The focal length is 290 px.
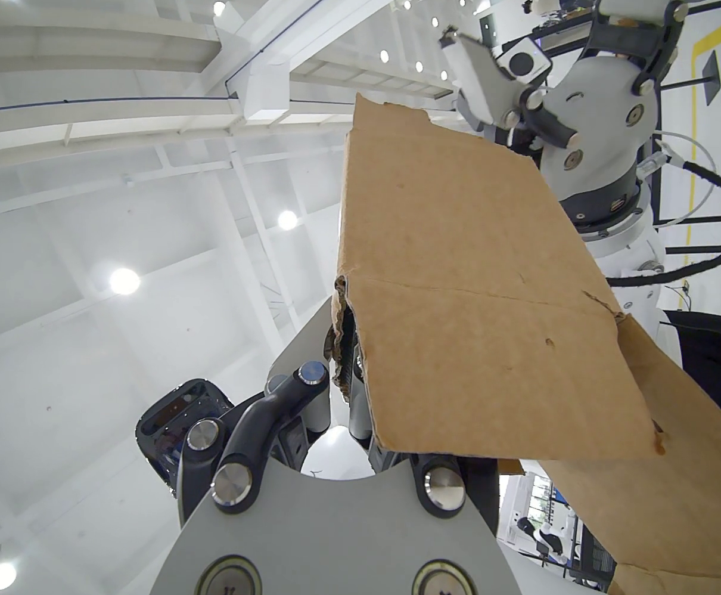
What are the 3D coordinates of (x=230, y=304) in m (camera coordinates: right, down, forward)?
(-1.493, 0.095, 3.179)

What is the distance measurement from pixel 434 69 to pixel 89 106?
5330mm

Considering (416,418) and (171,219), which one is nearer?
(416,418)

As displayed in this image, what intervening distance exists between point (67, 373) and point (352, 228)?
3.451 meters

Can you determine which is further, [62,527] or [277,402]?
[62,527]

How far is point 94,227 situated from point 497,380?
333.1 cm

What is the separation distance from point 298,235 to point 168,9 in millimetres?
2549

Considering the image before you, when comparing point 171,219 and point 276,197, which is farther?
point 276,197

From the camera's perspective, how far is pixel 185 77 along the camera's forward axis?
2680 mm

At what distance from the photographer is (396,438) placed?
0.068 m

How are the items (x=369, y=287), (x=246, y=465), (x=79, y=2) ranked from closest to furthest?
(x=246, y=465) → (x=369, y=287) → (x=79, y=2)

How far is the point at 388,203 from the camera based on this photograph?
0.108 meters

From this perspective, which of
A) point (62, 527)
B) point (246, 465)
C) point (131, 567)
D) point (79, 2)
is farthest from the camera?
point (131, 567)

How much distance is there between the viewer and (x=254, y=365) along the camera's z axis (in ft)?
11.244

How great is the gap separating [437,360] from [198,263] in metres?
3.352

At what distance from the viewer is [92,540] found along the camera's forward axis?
250.8 cm

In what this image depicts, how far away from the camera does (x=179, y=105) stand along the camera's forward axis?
7.577 ft

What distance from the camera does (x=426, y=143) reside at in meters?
0.133

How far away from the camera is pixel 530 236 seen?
108mm

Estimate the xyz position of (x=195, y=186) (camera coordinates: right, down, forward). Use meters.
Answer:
(-1.734, -1.134, 2.843)

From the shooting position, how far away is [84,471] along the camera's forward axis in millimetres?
2447

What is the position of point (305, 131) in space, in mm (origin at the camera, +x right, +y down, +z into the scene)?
(-735, -2100, 3522)

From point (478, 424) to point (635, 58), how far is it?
190mm
